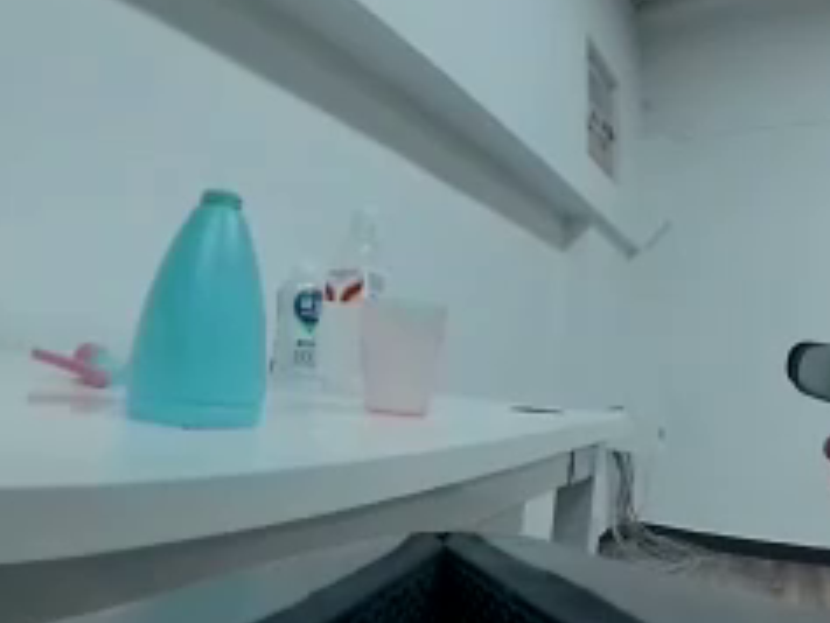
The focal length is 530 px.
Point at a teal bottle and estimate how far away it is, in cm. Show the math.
Pixel: (197, 320)
Edges: (141, 309), (264, 309)
Apparent size = 264 - 141 = 123 px
Actual size ≈ 7.1 cm
Depth = focal length · actual size / apparent size = 530 · 7.1 / 123 = 30.6 cm
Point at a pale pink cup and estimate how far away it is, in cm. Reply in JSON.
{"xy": [404, 362], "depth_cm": 44.4}
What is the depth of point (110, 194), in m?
0.745
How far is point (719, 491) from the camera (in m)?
2.296
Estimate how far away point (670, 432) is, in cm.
246.4
